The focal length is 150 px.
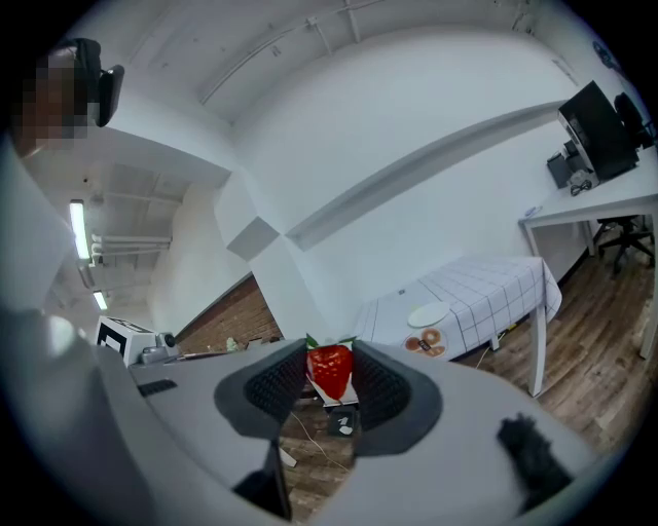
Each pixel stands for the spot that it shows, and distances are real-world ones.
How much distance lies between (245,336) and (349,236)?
1446 mm

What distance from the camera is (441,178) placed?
77.8 centimetres

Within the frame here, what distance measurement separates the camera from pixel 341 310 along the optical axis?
1.072 m

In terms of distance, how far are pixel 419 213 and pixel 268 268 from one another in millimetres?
1047

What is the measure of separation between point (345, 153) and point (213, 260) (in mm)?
1482

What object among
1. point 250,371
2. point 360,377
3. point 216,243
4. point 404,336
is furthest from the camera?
point 216,243

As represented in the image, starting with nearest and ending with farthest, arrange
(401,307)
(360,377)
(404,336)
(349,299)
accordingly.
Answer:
(360,377) < (404,336) < (401,307) < (349,299)

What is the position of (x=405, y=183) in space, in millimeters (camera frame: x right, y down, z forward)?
(472, -508, 856)

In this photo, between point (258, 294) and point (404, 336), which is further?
point (258, 294)

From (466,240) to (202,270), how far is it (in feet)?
7.624

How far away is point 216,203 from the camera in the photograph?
988 mm

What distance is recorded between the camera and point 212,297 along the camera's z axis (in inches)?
53.80

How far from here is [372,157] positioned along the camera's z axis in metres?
0.778

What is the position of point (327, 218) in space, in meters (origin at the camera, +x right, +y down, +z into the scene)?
(-0.021, -0.313, 1.038)

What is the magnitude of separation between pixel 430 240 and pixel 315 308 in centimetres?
82.7

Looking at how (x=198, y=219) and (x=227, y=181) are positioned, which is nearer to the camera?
(x=227, y=181)

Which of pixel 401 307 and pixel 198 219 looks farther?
pixel 198 219

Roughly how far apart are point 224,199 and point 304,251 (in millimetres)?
712

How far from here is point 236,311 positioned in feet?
4.659

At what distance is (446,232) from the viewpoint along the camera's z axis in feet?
2.662

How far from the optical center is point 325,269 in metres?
1.079

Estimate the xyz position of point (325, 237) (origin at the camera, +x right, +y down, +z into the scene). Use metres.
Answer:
(-0.036, -0.179, 1.056)

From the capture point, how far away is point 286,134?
94.1 cm
